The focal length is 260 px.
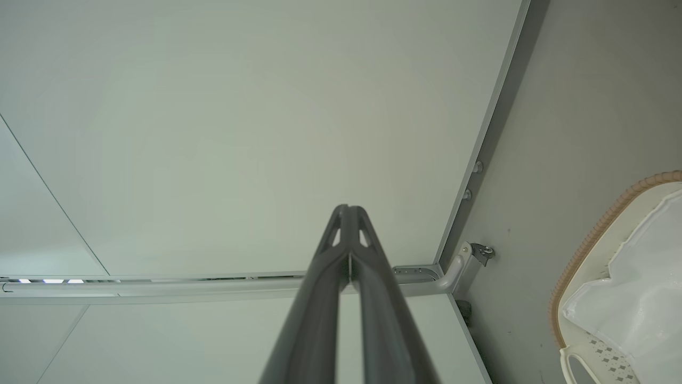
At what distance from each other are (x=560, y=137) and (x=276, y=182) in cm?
62.1

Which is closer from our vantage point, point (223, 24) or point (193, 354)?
point (223, 24)

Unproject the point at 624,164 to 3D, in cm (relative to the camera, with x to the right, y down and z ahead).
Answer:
(43.0, -4.0, 37.5)

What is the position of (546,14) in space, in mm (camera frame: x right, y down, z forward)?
(415, -356, 501)

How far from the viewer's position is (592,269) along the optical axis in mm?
323

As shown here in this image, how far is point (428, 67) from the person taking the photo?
0.541 m

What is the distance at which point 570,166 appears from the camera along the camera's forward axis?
0.467 meters

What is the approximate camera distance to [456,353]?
2.142 ft

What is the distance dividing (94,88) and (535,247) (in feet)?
3.198

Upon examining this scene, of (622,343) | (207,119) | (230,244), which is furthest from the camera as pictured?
(230,244)

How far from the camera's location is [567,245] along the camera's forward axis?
18.74 inches

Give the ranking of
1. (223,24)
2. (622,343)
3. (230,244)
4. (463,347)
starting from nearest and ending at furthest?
(622,343) → (223,24) → (463,347) → (230,244)

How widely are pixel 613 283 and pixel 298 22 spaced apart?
2.093 ft

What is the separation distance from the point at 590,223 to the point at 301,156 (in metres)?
0.581

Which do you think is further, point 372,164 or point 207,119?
point 372,164

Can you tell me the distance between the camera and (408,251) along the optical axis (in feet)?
2.806

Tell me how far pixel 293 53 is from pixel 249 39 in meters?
0.087

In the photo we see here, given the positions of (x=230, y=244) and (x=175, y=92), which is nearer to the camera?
(x=175, y=92)

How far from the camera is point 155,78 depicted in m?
0.503

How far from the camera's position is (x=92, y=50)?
18.17 inches

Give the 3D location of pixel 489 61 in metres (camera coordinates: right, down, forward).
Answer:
(0.313, -0.272, 0.538)

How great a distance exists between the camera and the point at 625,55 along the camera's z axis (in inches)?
14.29

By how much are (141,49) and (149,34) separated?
35mm
